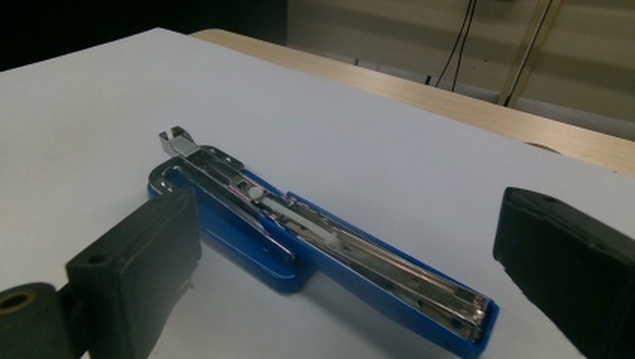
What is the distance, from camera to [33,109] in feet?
1.043

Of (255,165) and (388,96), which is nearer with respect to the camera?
(255,165)

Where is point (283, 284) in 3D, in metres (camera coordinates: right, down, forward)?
(-0.017, 0.054, 0.167)

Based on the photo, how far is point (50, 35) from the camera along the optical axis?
0.681m

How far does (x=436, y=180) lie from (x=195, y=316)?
7.04 inches

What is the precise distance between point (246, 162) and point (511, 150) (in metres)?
0.214

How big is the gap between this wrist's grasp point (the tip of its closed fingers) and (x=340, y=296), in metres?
0.078

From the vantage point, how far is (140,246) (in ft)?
0.205

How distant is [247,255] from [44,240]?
0.130m

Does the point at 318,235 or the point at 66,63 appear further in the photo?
the point at 66,63

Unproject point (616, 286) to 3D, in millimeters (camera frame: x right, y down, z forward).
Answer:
(56, 20, 61)

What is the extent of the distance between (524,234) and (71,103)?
398 millimetres

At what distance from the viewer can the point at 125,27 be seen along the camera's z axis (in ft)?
2.586

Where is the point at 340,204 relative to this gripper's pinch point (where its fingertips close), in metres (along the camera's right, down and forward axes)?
(0.007, 0.010, 0.107)

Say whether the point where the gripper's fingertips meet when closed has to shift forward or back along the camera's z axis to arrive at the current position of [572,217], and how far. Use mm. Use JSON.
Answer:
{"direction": "back", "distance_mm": 39}

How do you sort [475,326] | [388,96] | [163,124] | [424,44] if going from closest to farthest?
[475,326]
[163,124]
[388,96]
[424,44]

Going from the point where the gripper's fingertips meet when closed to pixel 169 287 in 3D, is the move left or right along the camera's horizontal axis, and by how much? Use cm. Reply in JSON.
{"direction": "left", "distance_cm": 4.2}

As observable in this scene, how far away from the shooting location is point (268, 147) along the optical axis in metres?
0.268

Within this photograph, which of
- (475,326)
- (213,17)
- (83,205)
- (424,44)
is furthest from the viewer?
(424,44)

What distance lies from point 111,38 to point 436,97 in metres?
0.783

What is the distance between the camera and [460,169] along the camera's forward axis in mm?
246

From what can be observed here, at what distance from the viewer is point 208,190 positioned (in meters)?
0.197

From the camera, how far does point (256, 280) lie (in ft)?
0.575

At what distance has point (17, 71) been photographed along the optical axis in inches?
15.30

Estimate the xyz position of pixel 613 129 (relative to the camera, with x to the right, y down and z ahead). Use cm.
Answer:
(105.5, -17.7, 115.1)

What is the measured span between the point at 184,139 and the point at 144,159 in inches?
2.59

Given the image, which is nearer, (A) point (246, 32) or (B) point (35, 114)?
(B) point (35, 114)
